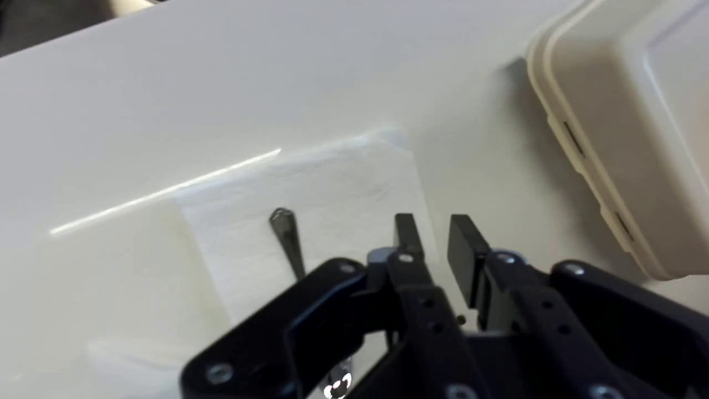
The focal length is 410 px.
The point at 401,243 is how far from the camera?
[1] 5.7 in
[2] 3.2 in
[1] 5.7 in

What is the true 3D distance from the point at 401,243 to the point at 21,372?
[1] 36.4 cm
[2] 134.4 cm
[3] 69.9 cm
[1] 36.4 cm

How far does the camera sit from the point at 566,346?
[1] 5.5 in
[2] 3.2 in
[2] 3.2 in

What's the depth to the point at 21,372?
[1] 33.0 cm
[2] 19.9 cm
[1] 33.0 cm

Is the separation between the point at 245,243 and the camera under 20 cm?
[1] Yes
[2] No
[2] No

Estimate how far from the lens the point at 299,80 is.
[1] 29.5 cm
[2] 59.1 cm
[1] 29.5 cm

